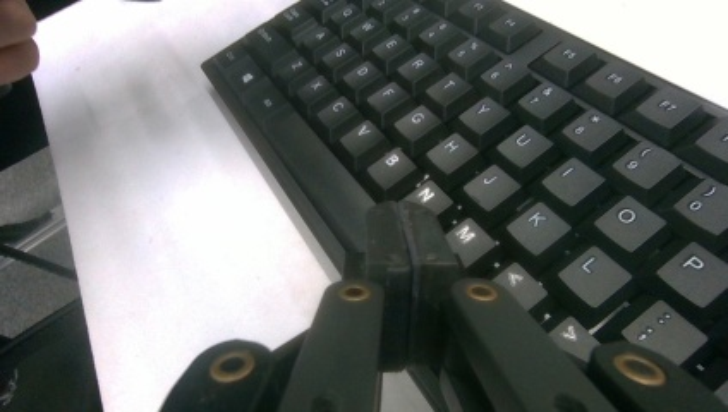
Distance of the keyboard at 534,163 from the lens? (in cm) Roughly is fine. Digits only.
12
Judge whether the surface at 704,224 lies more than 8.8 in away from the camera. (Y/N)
N
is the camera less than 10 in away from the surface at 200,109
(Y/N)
Y
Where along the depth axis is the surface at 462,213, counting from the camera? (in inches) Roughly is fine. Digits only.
5
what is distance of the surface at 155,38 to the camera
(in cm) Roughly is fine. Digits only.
25
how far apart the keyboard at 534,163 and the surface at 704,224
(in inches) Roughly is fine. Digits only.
2
